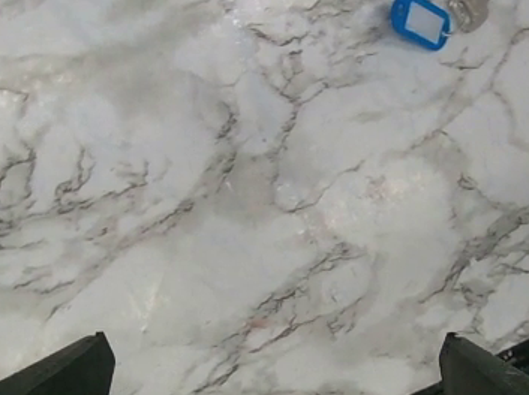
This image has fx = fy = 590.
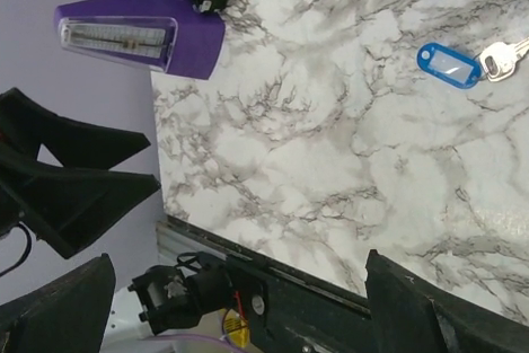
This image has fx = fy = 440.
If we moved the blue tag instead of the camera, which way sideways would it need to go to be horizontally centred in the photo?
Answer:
left
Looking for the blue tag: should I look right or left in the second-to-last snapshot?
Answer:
right
